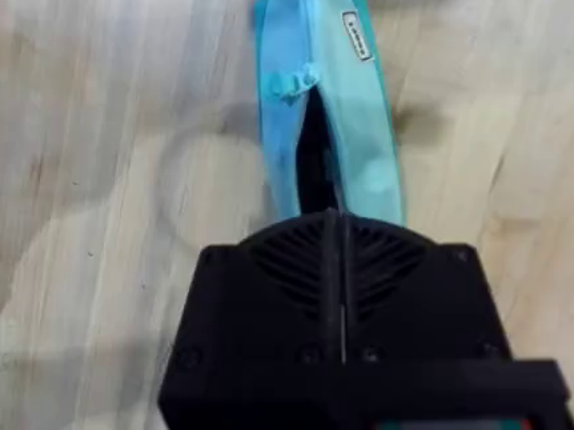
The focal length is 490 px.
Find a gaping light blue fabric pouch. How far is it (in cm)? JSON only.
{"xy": [317, 52], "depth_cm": 26.7}
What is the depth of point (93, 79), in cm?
34.9
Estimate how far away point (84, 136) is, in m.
0.36
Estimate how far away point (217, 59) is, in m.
0.35
